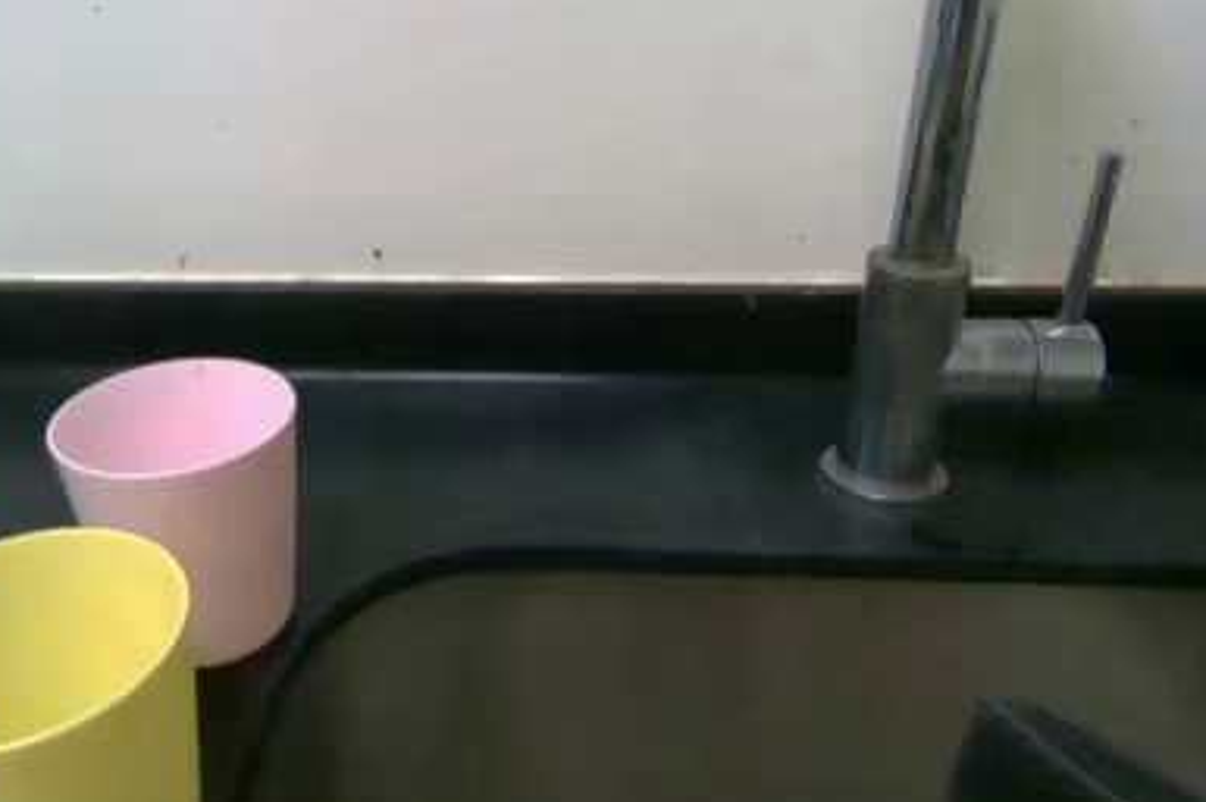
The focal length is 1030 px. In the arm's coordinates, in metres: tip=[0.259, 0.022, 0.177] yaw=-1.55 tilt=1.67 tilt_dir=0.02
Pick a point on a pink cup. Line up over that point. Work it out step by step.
Pink cup: pixel (186, 515)
Going straight down, the gripper lands: below the picture
Error right in the picture ≈ -0.096 m
Error up in the picture ≈ 0.155 m
Picture right, in the arm's axes = (cos(yaw), sin(yaw)) = (cos(-1.55), sin(-1.55)) = (0.021, -1.000)
Picture up, in the arm's axes = (-sin(yaw), cos(yaw)) = (1.000, 0.021)
Move = error right · picture right + error up · picture up = -0.096 · (0.021, -1.000) + 0.155 · (1.000, 0.021) = (0.153, 0.099) m
Goal = tip + move = (0.259, 0.022) + (0.153, 0.099) = (0.412, 0.121) m
Distance to move = √(0.153² + 0.099²) = 0.182 m
Lined up before the move (within 0.02 m)? 0.182 ≥ 0.02, so no
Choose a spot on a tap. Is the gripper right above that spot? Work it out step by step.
Tap: pixel (956, 108)
Going straight down, the gripper lands: below the picture
Error right in the picture ≈ 0.136 m
Error up in the picture ≈ 0.257 m
Picture right, in the arm's axes = (cos(yaw), sin(yaw)) = (cos(-1.55), sin(-1.55)) = (0.021, -1.000)
Picture up, in the arm's axes = (-sin(yaw), cos(yaw)) = (1.000, 0.021)
Move = error right · picture right + error up · picture up = 0.136 · (0.021, -1.000) + 0.257 · (1.000, 0.021) = (0.260, -0.131) m
Goal = tip + move = (0.259, 0.022) + (0.260, -0.131) = (0.519, -0.109) m
Distance to move = √(0.260² + (-0.131)²) = 0.291 m
Lined up (within 0.02 m)? 0.291 ≥ 0.02, so no
